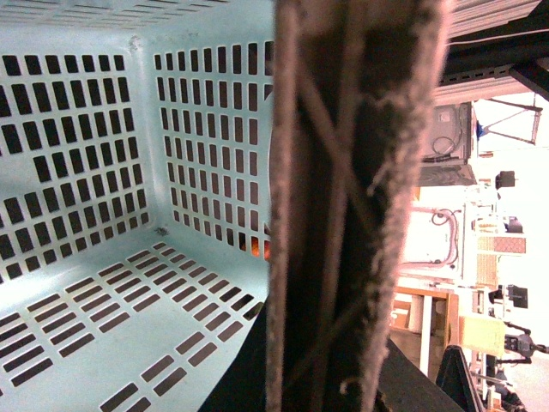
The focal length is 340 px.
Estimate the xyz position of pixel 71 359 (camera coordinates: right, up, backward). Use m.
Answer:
(-0.148, -0.109, -0.248)

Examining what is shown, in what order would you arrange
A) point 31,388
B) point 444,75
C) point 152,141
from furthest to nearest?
point 444,75, point 152,141, point 31,388

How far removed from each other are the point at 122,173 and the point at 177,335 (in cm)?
16.3

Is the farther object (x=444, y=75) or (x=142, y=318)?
(x=444, y=75)

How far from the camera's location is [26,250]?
0.927ft

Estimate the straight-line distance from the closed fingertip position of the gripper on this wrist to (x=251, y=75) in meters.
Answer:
0.198

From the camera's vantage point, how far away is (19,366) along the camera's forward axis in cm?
24.2

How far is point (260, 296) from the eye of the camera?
0.307 m

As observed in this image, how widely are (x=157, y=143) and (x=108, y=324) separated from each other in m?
0.172

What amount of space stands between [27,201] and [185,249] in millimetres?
146

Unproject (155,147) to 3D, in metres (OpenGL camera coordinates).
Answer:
(-0.119, 0.063, -0.343)

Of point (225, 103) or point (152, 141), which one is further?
point (152, 141)

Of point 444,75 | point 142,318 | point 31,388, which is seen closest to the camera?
point 31,388

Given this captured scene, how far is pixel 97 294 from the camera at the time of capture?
30.4 cm

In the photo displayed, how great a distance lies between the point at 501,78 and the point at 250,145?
731 millimetres

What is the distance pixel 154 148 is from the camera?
0.344m

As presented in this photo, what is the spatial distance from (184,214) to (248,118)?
0.134 metres

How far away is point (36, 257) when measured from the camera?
29.0 centimetres

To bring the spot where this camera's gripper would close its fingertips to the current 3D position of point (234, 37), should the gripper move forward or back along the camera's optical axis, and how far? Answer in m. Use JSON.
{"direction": "forward", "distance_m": 0.150}

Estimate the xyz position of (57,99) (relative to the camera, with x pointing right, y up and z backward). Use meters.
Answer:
(-0.171, 0.087, -0.268)

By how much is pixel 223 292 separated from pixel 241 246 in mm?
45

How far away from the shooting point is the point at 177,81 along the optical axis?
299 mm

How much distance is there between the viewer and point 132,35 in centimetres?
28.8

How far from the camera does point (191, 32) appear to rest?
26.7 centimetres

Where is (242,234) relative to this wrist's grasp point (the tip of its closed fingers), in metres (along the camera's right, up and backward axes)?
(-0.038, -0.001, -0.211)

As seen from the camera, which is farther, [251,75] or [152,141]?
[152,141]

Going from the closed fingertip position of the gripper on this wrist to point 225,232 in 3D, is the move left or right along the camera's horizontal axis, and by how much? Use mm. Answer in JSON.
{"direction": "left", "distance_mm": 55}
